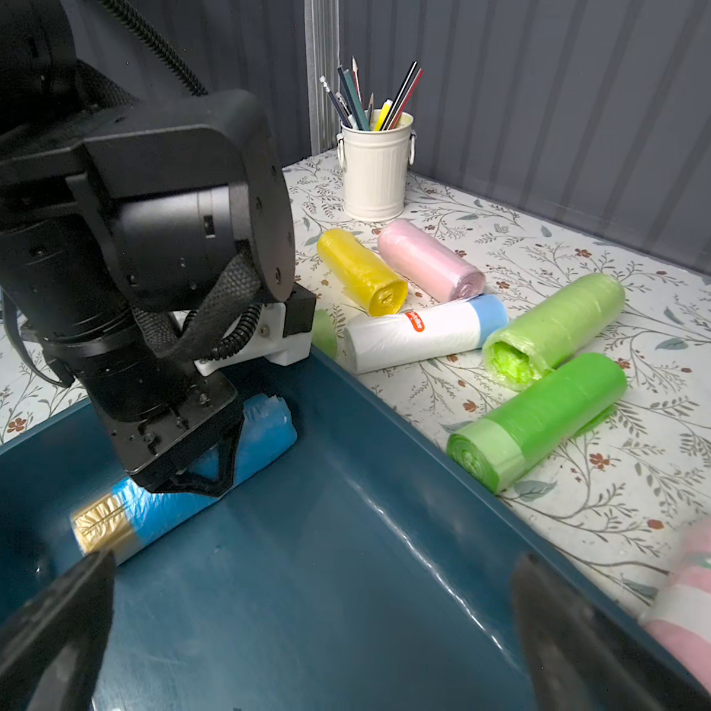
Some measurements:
L/R of the white roll @ [410, 336] w.r.t. gripper ... right
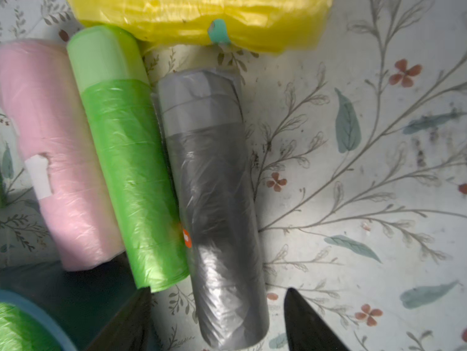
L/R of the pink roll @ [37, 95] w.r.t. gripper ... left
